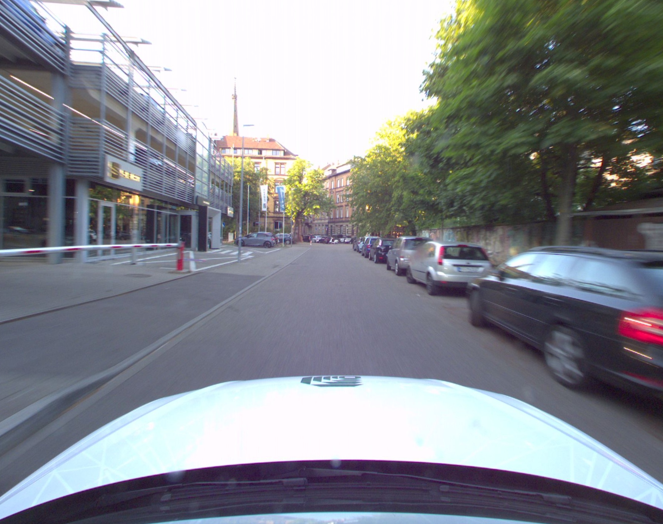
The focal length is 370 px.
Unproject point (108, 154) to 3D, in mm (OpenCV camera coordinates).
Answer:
(-8752, -4172, 14022)

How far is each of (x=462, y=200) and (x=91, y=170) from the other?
13875mm

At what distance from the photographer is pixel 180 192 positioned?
22.6 metres

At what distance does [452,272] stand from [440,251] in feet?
2.18

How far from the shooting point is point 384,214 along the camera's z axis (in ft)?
103

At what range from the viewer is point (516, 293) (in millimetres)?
5041

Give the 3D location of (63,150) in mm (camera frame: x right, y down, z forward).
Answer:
(-9766, -4038, 12985)

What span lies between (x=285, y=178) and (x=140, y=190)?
42.1 m

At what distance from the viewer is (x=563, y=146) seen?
923 cm

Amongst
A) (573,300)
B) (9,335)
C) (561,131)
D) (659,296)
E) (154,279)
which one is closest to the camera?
(659,296)

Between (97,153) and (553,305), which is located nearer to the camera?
(553,305)

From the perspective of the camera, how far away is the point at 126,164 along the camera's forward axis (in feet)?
48.8

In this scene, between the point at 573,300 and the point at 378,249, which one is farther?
the point at 378,249

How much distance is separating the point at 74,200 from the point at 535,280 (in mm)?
16014

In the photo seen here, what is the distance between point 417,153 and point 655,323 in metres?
13.1

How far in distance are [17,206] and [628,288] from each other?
132 feet

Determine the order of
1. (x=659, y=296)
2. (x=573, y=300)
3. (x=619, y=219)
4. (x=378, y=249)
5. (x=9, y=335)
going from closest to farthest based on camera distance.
(x=659, y=296), (x=573, y=300), (x=9, y=335), (x=619, y=219), (x=378, y=249)

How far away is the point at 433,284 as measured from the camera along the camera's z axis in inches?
382

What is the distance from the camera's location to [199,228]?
28871mm

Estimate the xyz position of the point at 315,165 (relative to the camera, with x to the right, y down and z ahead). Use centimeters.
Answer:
(-269, -1533, 5758)

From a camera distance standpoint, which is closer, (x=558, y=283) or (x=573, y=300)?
(x=573, y=300)

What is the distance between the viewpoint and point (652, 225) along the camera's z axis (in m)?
7.95

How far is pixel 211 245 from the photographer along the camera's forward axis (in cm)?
2907
